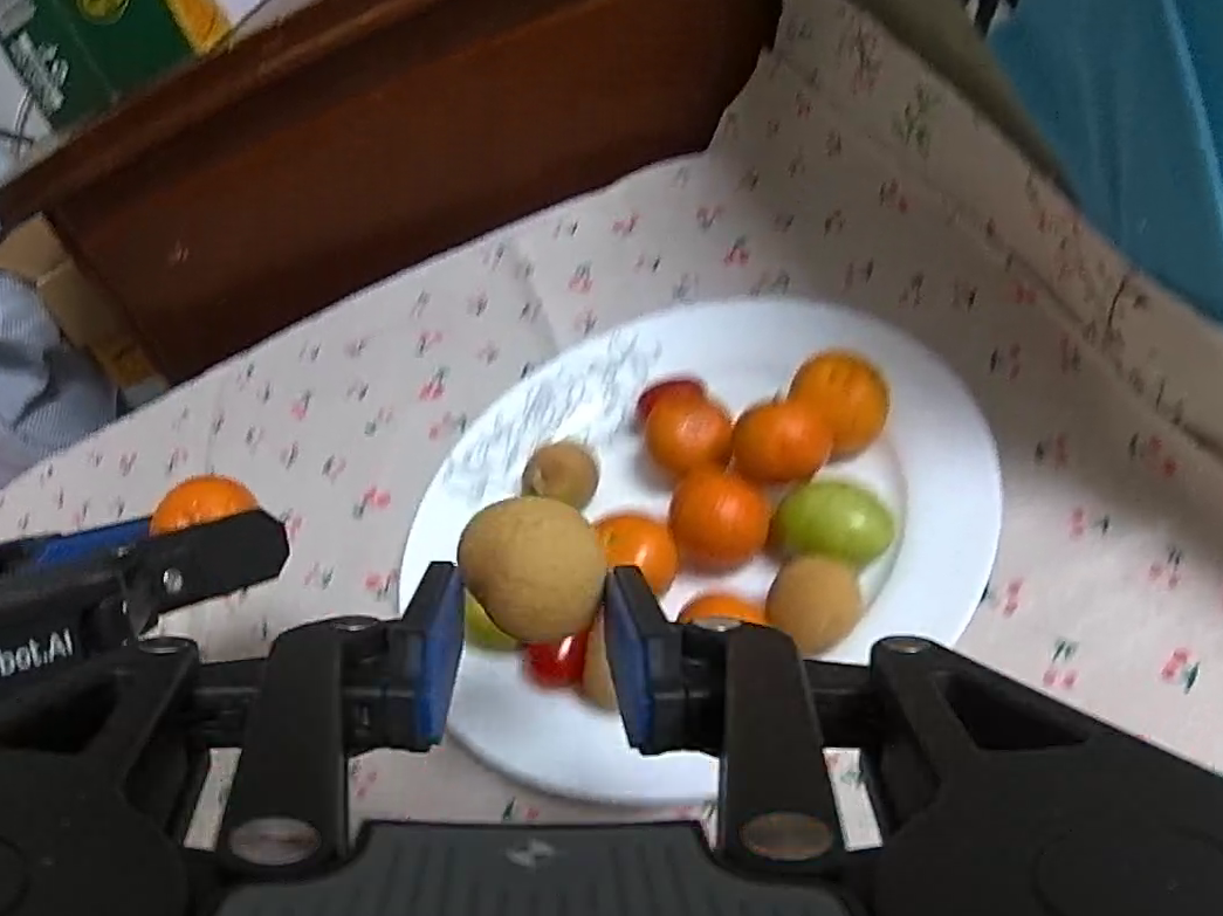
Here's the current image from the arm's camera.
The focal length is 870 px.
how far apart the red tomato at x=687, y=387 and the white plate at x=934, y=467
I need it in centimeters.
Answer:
Roughly 9.2 cm
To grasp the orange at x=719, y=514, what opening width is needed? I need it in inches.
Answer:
Roughly 1.2 in
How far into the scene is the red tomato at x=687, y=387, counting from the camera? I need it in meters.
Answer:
Roughly 0.304 m
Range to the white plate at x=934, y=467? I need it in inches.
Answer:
Roughly 9.9 in
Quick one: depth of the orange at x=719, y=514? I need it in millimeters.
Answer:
Roughly 251 mm
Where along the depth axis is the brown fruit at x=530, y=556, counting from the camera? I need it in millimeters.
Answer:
Roughly 145 mm
